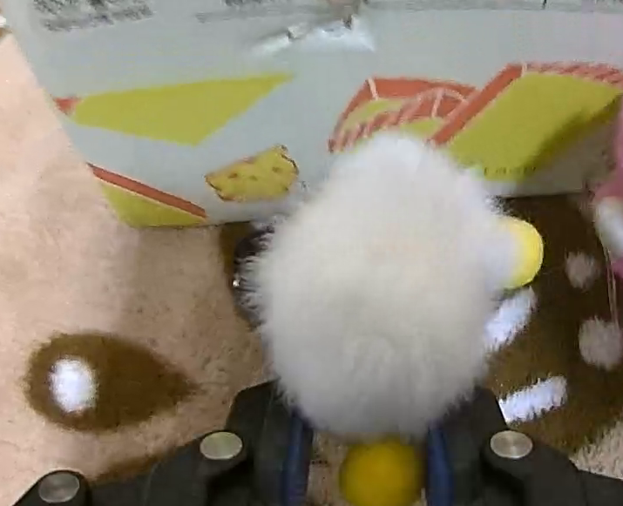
[request] What is the true 3D distance from the spot at (113,283) to the spot at (145,410)?
[reply] approx. 4.5 cm
[request] Find the real distance, not the image one, between the spot at (314,458) and the spot at (493,281).
[reply] approx. 9.5 cm
[request] the depth at the spot at (182,232)?
[reply] approx. 18.3 cm
[request] The spot at (443,247) — depth?
[reply] approx. 8.6 cm
[request] Need depth of the spot at (522,200) from the camera.
[reply] approx. 18.9 cm
